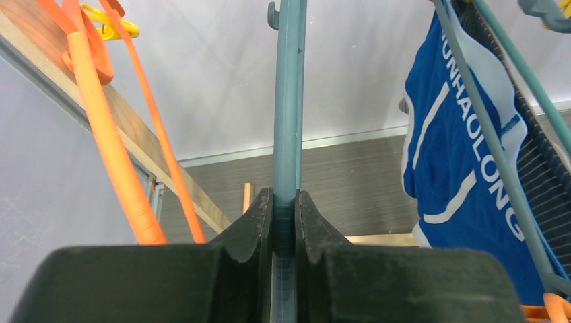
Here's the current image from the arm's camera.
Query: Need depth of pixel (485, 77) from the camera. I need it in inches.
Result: It's about 9.4 in away.
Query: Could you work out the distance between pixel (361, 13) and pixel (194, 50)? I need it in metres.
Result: 0.268 m
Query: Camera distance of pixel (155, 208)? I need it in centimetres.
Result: Its depth is about 65.6 cm.
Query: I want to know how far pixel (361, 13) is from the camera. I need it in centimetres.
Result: 43.9 cm, roughly.
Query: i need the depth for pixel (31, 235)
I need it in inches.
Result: I'd say 15.9 in.
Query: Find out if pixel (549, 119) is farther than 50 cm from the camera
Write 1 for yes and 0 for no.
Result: 0
